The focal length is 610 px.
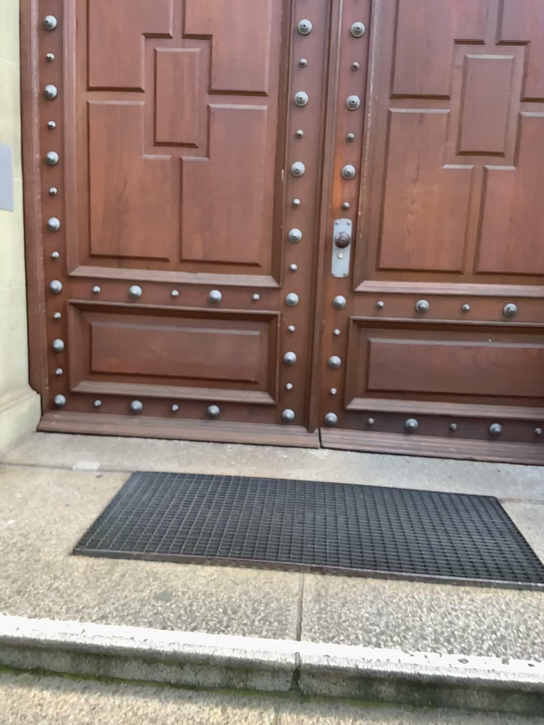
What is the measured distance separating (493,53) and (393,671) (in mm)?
2553

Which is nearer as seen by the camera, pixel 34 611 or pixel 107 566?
pixel 34 611

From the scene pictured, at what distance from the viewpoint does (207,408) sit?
10.5 ft

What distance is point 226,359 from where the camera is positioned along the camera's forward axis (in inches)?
122

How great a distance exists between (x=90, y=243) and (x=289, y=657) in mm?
2181

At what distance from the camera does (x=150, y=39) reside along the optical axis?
2842mm

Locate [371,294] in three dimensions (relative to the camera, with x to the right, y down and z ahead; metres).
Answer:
(0.49, -0.29, 2.98)

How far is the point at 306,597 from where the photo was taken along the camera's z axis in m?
1.80

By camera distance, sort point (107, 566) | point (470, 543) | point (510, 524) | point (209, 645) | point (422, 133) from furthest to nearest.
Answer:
point (422, 133) → point (510, 524) → point (470, 543) → point (107, 566) → point (209, 645)

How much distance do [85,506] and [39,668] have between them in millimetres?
699

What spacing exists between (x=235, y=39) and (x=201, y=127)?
419 mm

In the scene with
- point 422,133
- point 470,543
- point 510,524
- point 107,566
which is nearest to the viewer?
point 107,566

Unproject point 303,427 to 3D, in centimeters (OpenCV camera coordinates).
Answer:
(16, 37, 311)

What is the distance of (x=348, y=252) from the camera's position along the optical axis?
2.96 meters

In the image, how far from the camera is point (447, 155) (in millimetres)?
2846

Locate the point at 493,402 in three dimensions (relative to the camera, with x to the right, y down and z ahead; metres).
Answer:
(1.10, 0.24, 3.02)

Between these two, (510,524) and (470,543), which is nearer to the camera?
(470,543)

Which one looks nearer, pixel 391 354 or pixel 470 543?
pixel 470 543

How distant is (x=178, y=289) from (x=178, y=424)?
0.69 meters

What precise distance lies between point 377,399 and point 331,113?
1389mm

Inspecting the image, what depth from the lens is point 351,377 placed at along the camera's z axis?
3.06 m

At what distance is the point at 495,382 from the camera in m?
3.01

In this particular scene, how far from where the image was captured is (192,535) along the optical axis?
6.91 feet
